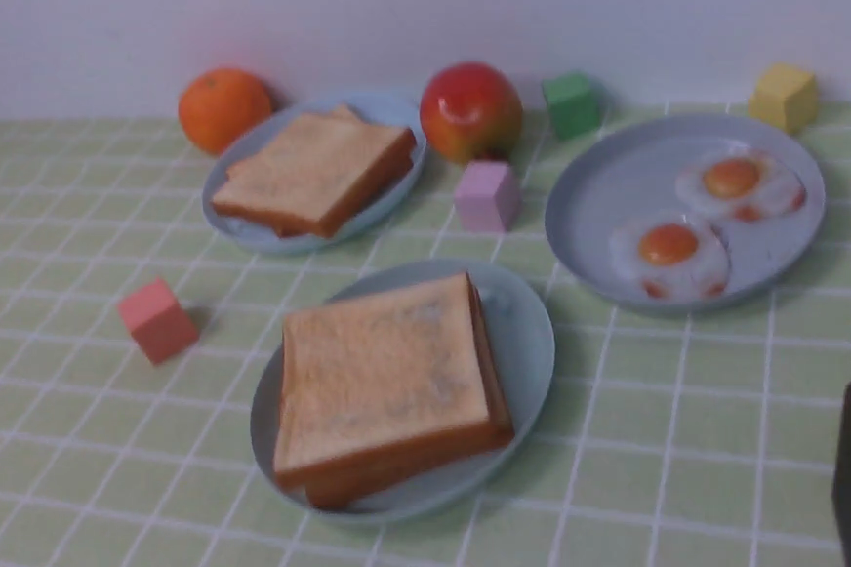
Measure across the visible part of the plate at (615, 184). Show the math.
True size: about 18.5 cm
Opposite edges: (547, 237), (823, 191)
Size in the image = sqrt((823 - 547)^2 + (237 - 191)^2) = 280 px
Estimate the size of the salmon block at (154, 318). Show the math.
True size: about 5.1 cm
Opposite edges: (136, 291), (177, 352)
Size in the image = sqrt((177 - 136)^2 + (352 - 291)^2) = 73 px
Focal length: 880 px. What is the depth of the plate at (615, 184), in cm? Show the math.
Distance from the camera = focal length * true size / size in the image = 880 * 18.5 / 280 = 58.1 cm
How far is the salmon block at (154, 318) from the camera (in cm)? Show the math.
Distance from the camera = focal length * true size / size in the image = 880 * 5.1 / 73 = 61.5 cm
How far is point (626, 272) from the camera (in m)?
0.574
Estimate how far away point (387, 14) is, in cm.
71.9
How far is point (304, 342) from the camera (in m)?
0.525
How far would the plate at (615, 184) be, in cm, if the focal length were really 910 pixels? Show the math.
Distance from the camera = focal length * true size / size in the image = 910 * 18.5 / 280 = 60.1 cm
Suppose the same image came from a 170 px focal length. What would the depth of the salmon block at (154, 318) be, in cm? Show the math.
Distance from the camera = focal length * true size / size in the image = 170 * 5.1 / 73 = 11.9 cm
